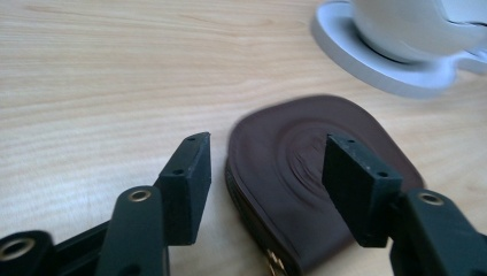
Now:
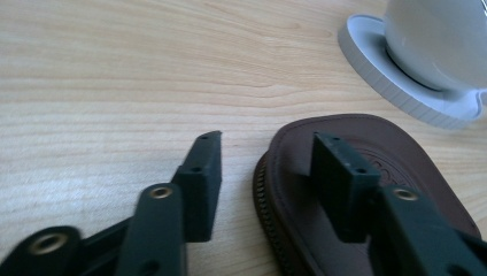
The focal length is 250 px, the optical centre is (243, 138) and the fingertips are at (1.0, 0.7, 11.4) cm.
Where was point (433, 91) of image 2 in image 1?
[406, 65]
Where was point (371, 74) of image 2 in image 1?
[343, 57]
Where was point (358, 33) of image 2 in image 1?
[329, 20]
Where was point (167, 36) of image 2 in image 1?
[146, 51]
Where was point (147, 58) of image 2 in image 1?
[131, 73]
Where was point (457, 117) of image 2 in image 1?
[431, 87]
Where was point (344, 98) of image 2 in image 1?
[315, 83]
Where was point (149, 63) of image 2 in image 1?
[133, 77]
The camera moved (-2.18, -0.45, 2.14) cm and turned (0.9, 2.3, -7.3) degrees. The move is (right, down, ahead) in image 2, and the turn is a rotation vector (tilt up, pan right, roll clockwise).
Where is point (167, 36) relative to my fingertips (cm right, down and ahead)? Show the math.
Same point in image 1: (146, 51)
Lens distortion: small
With the camera's turn undone = (146, 51) rotated by (-0.9, -2.3, 7.3) degrees = (147, 42)
Disparity in x = 147 − 167 = -20 px
Pixels from centre = 147 − 243 = -96 px
Depth = (focal length × move right − pixels from centre × move ahead) / disparity = (250 × (-2.18) − (-96) × 2.14) / (-20) = (-545 − (-205.44)) / (-20) = -339.56 / (-20) = 17.0 cm
Right of the camera = (x − centre x) × depth / focal length = (167 − 243) × 17.0 / 250 = -5.2 cm
Down from the camera = (y − centre y) × depth / focal length = (36 − 138) × 17.0 / 250 = -6.9 cm
Offset = (right, down, depth) − fingertips = (-5.2, -6.9, 17.0) − (1.0, 0.7, 11.4) = (-6.2, -7.6, 5.6) cm
Between the fingers? no
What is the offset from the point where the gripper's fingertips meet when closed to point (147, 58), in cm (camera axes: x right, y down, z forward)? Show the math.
Same point in image 1: (131, 73)
Lens distortion: small
With the camera's turn undone = (131, 73) rotated by (-0.9, -2.3, 7.3) degrees = (128, 62)
Disparity in x = 128 − 147 = -19 px
Pixels from centre = 128 − 243 = -115 px
Depth = (focal length × move right − pixels from centre × move ahead) / disparity = (250 × (-2.18) − (-115) × 2.14) / (-19) = (-545 − (-246.1)) / (-19) = -298.9 / (-19) = 15.7 cm
Right of the camera = (x − centre x) × depth / focal length = (147 − 243) × 15.7 / 250 = -6.0 cm
Down from the camera = (y − centre y) × depth / focal length = (58 − 138) × 15.7 / 250 = -5.0 cm
Offset = (right, down, depth) − fingertips = (-6.0, -5.0, 15.7) − (1.0, 0.7, 11.4) = (-7.0, -5.7, 4.3) cm
Between the fingers? no
